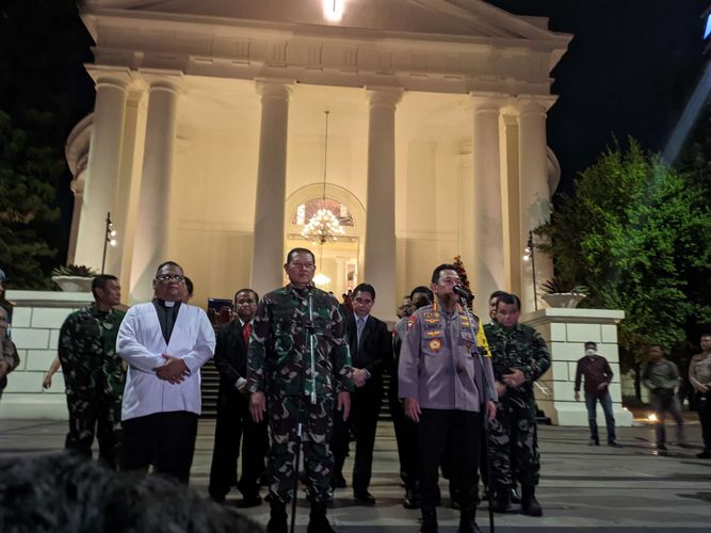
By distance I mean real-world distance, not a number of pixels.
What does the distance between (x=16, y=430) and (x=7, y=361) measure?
7108mm

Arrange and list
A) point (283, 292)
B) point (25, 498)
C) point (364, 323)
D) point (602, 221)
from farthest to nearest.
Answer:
point (602, 221) → point (364, 323) → point (283, 292) → point (25, 498)

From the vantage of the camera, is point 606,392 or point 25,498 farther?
point 606,392

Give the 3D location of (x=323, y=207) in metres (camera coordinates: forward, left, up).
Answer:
(27.71, 1.36, 2.53)

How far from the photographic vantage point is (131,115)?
74.6 feet

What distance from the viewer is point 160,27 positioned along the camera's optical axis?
849 inches

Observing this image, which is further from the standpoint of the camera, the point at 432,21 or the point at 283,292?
the point at 432,21

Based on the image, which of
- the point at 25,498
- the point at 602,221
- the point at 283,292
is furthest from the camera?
the point at 602,221

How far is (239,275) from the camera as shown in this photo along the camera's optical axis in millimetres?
26954

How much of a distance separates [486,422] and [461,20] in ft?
67.6

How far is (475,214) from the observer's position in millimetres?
22172

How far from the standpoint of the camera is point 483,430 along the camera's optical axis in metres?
5.29

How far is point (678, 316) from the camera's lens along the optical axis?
20248mm

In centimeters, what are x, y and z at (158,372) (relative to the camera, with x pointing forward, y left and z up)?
(450, 136, -73)

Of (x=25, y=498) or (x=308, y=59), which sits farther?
(x=308, y=59)

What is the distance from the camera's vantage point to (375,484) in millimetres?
7298

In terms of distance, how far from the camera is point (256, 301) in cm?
696

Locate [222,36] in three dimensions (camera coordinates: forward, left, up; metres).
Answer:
(22.00, 4.50, 7.77)

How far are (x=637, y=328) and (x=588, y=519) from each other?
16.3 meters

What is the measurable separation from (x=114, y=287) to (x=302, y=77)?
17.5 meters

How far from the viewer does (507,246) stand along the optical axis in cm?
2463

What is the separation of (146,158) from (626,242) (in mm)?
15333

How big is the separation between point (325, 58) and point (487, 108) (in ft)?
19.3
